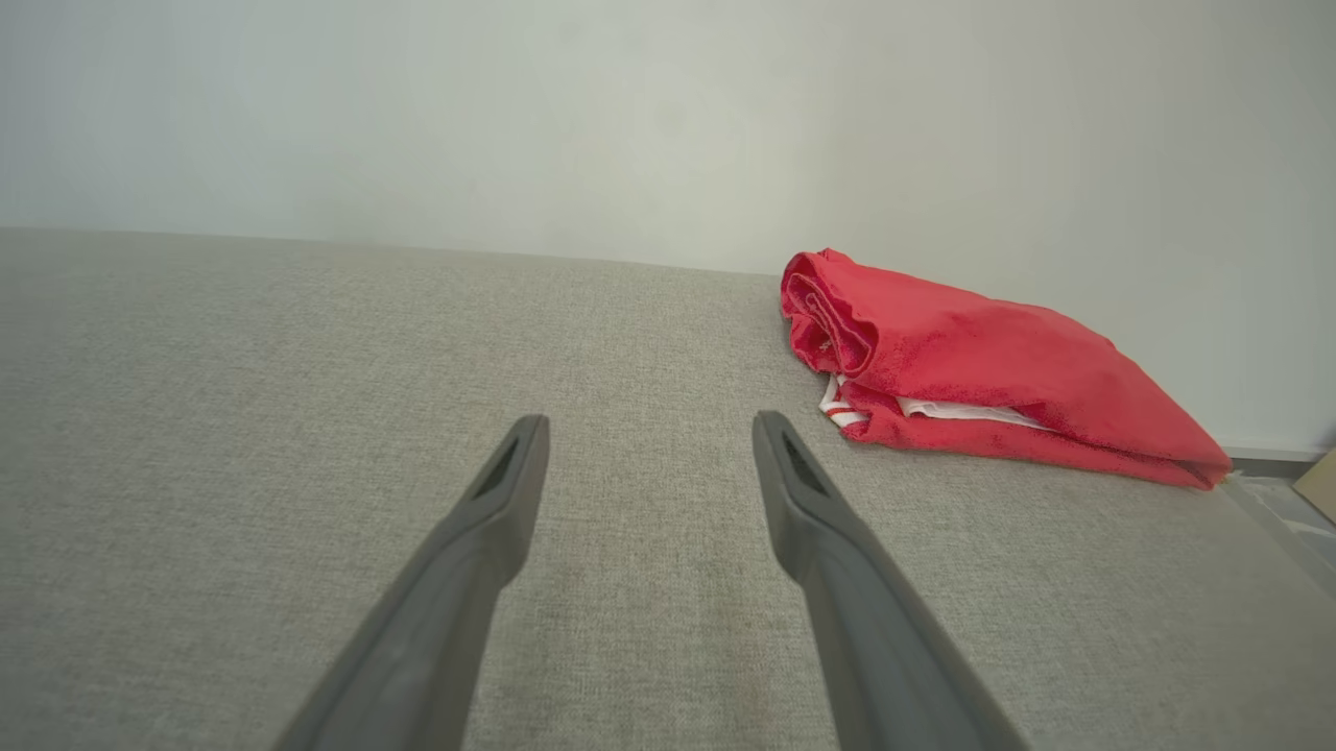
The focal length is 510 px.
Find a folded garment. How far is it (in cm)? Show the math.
Pixel: (981, 365)
Edge pixels: (790, 330), (1222, 449)
Size in pixels = √((1222 − 790)² + (449 − 330)²) = 448 px
Actual size ≈ 22.2 cm
Distance = focal length × actual size / size in pixels = 510 × 22.2 / 448 = 25.3 cm
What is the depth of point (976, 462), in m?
0.232
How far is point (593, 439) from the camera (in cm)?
21.1
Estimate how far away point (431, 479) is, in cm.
18.6
